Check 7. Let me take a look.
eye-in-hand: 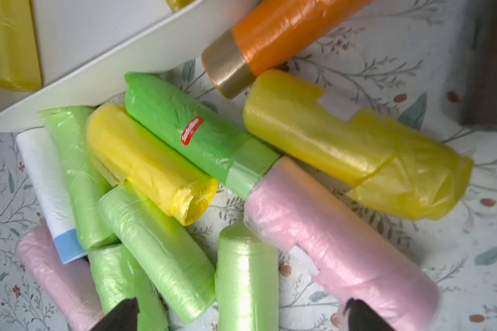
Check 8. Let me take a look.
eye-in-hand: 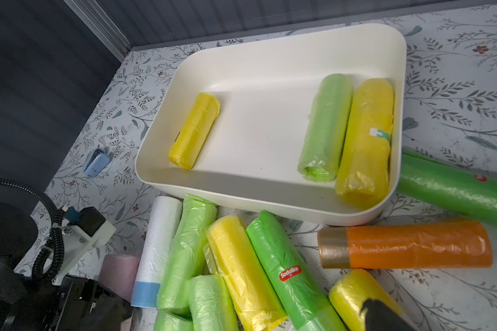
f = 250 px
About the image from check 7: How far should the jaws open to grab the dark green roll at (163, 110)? approximately 4.4cm
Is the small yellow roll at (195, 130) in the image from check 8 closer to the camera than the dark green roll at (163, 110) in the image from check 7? no
